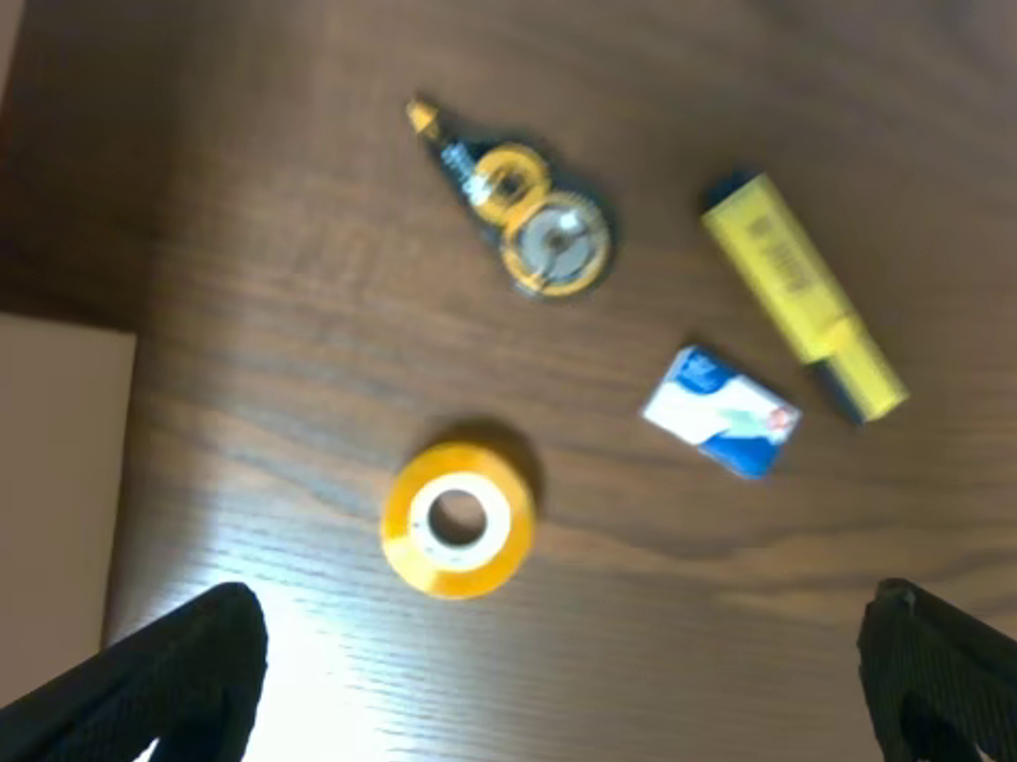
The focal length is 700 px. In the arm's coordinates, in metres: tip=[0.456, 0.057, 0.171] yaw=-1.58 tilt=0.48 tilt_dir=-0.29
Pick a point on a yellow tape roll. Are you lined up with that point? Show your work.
Yellow tape roll: pixel (454, 521)
Spot straight below the gripper: (492, 489)
Offset right in the image ≈ -0.014 m
Offset up in the image ≈ -0.014 m
Image right, in the arm's axes = (cos(yaw), sin(yaw)) = (cos(-1.58), sin(-1.58)) = (-0.009, -1.000)
Image up, in the arm's axes = (-sin(yaw), cos(yaw)) = (1.000, -0.009)
Move = offset right × image right + offset up × image up = -0.014 × (-0.009, -1.000) + (-0.014) × (1.000, -0.009) = (-0.014, 0.014) m
Goal = tip + move = (0.456, 0.057) + (-0.014, 0.014) = (0.442, 0.071) m
Length of the move = √((-0.014)² + 0.014²) = 0.01980 m
Lined up (within 0.02 m)? 0.01980 < 0.02, so yes
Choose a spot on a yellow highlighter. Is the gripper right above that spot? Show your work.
Yellow highlighter: pixel (799, 298)
Spot straight below the gripper: (492, 489)
Offset right in the image ≈ 0.120 m
Offset up in the image ≈ 0.074 m
Image right, in the arm's axes = (cos(yaw), sin(yaw)) = (cos(-1.58), sin(-1.58)) = (-0.009, -1.000)
Image up, in the arm's axes = (-sin(yaw), cos(yaw)) = (1.000, -0.009)
Move = offset right × image right + offset up × image up = 0.120 × (-0.009, -1.000) + 0.074 × (1.000, -0.009) = (0.073, -0.121) m
Goal = tip + move = (0.456, 0.057) + (0.073, -0.121) = (0.529, -0.064) m
Length of the move = √(0.073² + (-0.121)²) = 0.141 m
Lined up (within 0.02 m)? 0.141 ≥ 0.02, so no
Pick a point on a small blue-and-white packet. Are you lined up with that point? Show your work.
Small blue-and-white packet: pixel (724, 412)
Spot straight below the gripper: (492, 489)
Offset right in the image ≈ 0.089 m
Offset up in the image ≈ 0.029 m
Image right, in the arm's axes = (cos(yaw), sin(yaw)) = (cos(-1.58), sin(-1.58)) = (-0.009, -1.000)
Image up, in the arm's axes = (-sin(yaw), cos(yaw)) = (1.000, -0.009)
Move = offset right × image right + offset up × image up = 0.089 × (-0.009, -1.000) + 0.029 × (1.000, -0.009) = (0.028, -0.089) m
Goal = tip + move = (0.456, 0.057) + (0.028, -0.089) = (0.484, -0.032) m
Length of the move = √(0.028² + (-0.089)²) = 0.093 m
Lined up (within 0.02 m)? 0.093 ≥ 0.02, so no
